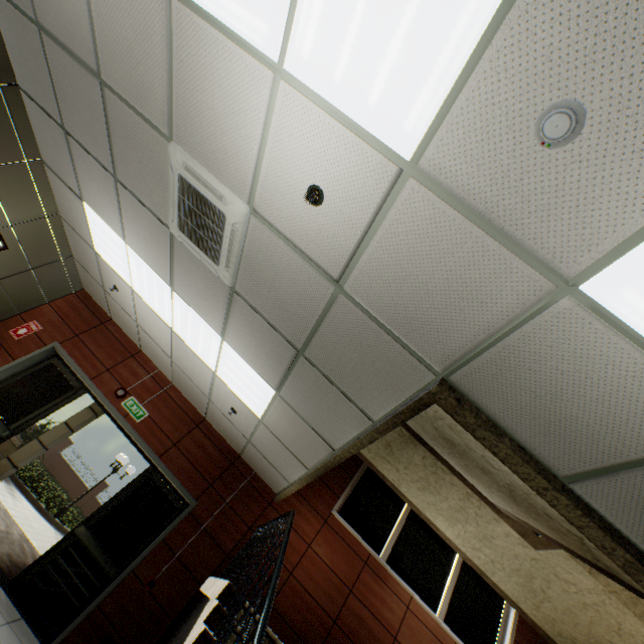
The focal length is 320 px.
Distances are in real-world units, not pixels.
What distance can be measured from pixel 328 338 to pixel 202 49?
2.27 meters

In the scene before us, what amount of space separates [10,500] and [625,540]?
50.1 feet

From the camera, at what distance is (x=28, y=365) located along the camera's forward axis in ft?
19.8

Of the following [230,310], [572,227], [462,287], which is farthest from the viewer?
[230,310]

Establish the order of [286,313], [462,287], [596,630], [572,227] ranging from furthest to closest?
1. [596,630]
2. [286,313]
3. [462,287]
4. [572,227]

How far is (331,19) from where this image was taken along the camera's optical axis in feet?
5.31

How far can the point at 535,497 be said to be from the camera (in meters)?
2.88

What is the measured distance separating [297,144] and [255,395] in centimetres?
328

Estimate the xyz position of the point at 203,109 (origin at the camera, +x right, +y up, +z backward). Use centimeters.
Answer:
(-89, 160, -242)

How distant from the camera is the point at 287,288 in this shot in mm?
2867

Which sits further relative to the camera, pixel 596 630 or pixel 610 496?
pixel 596 630

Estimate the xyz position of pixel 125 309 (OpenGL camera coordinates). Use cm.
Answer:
(-367, 23, -601)

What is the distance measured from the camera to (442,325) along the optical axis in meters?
2.10

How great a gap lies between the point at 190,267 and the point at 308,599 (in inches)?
221

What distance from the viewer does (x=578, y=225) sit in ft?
4.71

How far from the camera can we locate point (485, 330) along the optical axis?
1941 mm

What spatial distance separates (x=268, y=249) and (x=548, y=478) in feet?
8.70

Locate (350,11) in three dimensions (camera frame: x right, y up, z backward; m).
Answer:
(0.14, 1.50, -1.55)

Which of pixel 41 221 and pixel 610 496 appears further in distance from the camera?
pixel 41 221

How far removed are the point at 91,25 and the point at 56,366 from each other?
19.2 ft

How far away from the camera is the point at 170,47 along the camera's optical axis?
2.34 metres

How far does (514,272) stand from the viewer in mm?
1685

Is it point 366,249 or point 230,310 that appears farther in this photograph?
point 230,310
